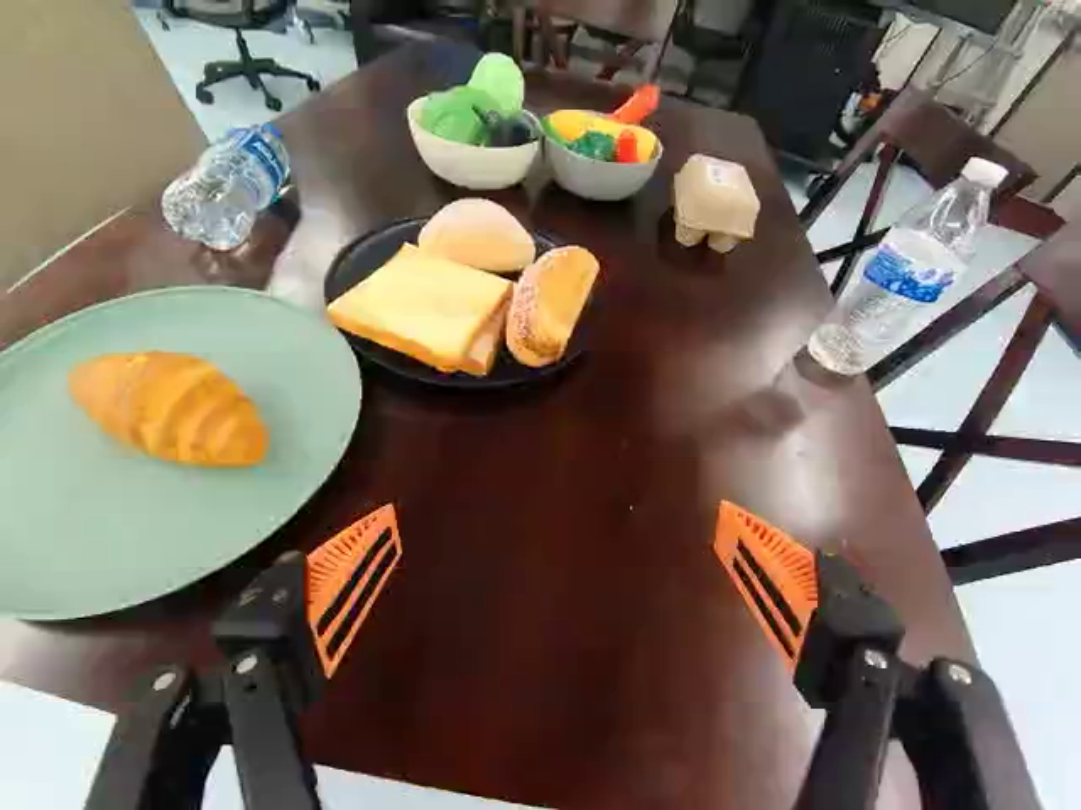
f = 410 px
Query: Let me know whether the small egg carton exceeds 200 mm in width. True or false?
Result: False
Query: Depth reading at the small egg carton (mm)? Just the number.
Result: 485
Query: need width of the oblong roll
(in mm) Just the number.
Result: 60
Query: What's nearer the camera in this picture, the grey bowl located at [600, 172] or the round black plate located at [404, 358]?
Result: round black plate
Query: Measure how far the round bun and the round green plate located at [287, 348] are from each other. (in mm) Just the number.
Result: 197
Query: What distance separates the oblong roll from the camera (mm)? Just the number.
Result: 325
